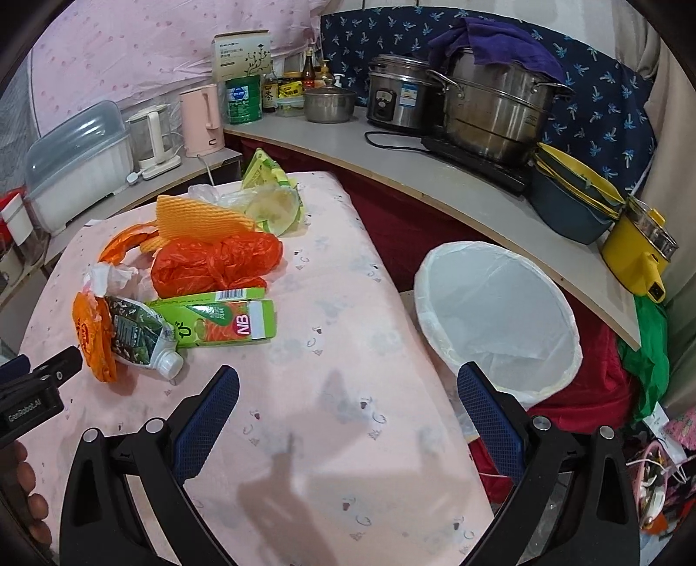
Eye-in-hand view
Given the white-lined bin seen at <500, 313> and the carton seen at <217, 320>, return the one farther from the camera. The white-lined bin.
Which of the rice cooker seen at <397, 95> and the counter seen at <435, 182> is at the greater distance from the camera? The rice cooker.
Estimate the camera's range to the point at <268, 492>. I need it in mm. About 164 mm.
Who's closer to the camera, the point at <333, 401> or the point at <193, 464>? The point at <193, 464>.
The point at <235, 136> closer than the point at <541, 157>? No.
